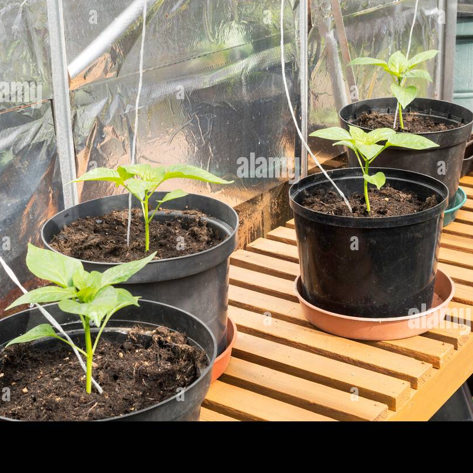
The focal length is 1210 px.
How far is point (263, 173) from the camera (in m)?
1.88
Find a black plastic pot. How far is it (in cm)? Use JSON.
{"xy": [145, 316], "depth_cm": 133.1}
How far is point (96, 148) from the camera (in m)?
1.59
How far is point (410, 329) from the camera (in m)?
1.51
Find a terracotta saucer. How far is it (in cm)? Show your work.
Pixel: (381, 324)
Edge pixels: (310, 321), (446, 311)
Apparent size = sqrt((446 - 310)^2 + (321 - 311)^2) = 136 px
True size: about 17.1 cm
Depth = focal length * true size / apparent size = 1210 * 17.1 / 136 = 152.1 cm
